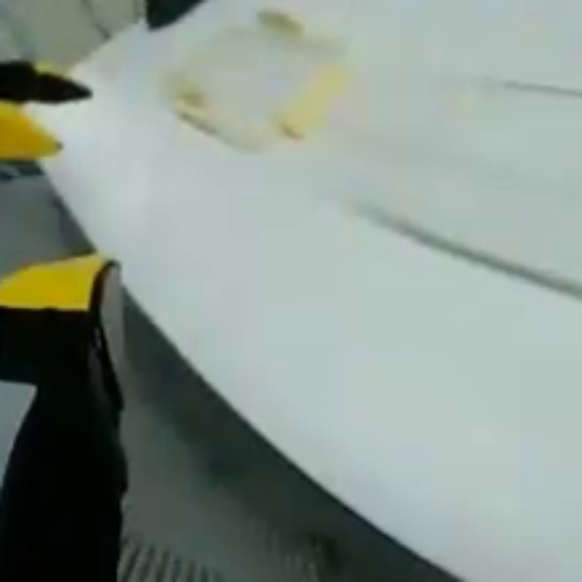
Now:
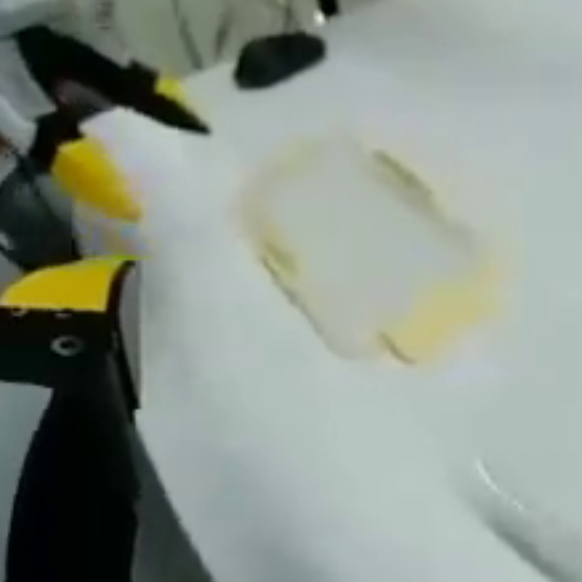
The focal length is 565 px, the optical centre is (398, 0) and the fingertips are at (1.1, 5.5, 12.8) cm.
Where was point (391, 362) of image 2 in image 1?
[286, 141]
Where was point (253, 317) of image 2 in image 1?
[177, 151]
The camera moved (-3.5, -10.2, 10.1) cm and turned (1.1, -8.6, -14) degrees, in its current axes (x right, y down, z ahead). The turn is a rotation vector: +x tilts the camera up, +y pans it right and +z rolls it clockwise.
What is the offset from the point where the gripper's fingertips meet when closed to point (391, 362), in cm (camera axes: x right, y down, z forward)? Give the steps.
Same point in image 1: (286, 141)
Lens distortion: too large to triangulate
Depth ≈ 24.3 cm
Right of the camera ≈ -0.3 cm
Down from the camera ≈ 18.3 cm
Offset = (right, down, depth) − fingertips = (-0.3, 18.3, 24.3) − (1.1, 5.5, 12.8) = (-1.4, 12.8, 11.5) cm
Between the fingers? no
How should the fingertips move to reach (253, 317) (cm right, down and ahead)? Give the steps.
Same point in image 1: (177, 151)
Lens distortion: too large to triangulate
Depth ≈ 27.9 cm
Right of the camera ≈ -8.3 cm
Down from the camera ≈ 18.2 cm
Offset = (right, down, depth) − fingertips = (-8.3, 18.2, 27.9) − (1.1, 5.5, 12.8) = (-9.4, 12.7, 15.1) cm
Between the fingers? no
